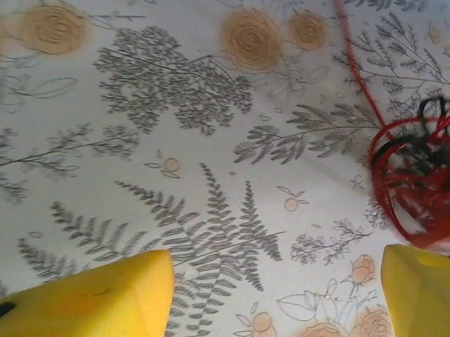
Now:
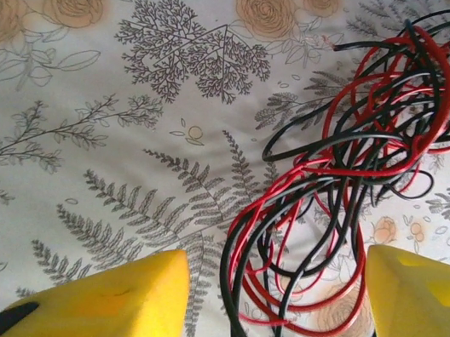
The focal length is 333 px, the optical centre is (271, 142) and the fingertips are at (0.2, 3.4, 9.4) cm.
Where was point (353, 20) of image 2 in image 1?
[338, 54]
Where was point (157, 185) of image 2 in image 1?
[128, 219]
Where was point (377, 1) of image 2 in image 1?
[363, 36]
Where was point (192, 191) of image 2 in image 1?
[165, 225]
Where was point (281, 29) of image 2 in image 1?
[265, 61]
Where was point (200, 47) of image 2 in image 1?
[182, 77]
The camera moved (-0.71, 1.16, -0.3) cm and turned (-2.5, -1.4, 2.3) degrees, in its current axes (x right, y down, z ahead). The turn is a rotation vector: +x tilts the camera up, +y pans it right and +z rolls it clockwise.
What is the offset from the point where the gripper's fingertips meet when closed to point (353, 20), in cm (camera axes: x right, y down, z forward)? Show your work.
Match in image 1: (338, 54)
Lens distortion: small
With the camera's turn undone = (338, 54) rotated by (2.5, 1.4, -2.3) degrees = (343, 35)
Disparity in y = 35 - 20 = 15 px
Pixels from centre = 35 - 142 = -107 px
Depth = (focal length * move down - pixels from centre * move ahead) / disparity = (333 * 1.16 - (-107) * (-0.3)) / 15 = (386.28 - 32.1) / 15 = 354.18 / 15 = 23.6 cm
Right of the camera = (x - centre x) * depth / focal length = (353 - 271) * 23.6 / 333 = 5.8 cm
Down from the camera = (y - centre y) * depth / focal length = (20 - 142) * 23.6 / 333 = -8.6 cm
From the fingertips = (right, down, depth) - fingertips = (5.8, -8.6, 23.6) - (0.2, 3.4, 9.4) = (5.6, -12.0, 14.2) cm
Between the fingers? no
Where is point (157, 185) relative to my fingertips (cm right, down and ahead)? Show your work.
Match in image 1: (128, 219)
Lens distortion: small
With the camera's turn undone = (128, 219) rotated by (2.5, 1.4, -2.3) degrees = (142, 209)
Disparity in y = 209 - 185 = 24 px
Pixels from centre = 209 - 142 = 67 px
Depth = (focal length * move down - pixels from centre * move ahead) / disparity = (333 * 1.16 - 67 * (-0.3)) / 24 = (386.28 - (-20.1)) / 24 = 406.38 / 24 = 16.9 cm
Right of the camera = (x - centre x) * depth / focal length = (157 - 271) * 16.9 / 333 = -5.8 cm
Down from the camera = (y - centre y) * depth / focal length = (185 - 142) * 16.9 / 333 = 2.2 cm
From the fingertips = (right, down, depth) - fingertips = (-5.8, 2.2, 16.9) - (0.2, 3.4, 9.4) = (-6.0, -1.2, 7.5) cm
Between the fingers? no
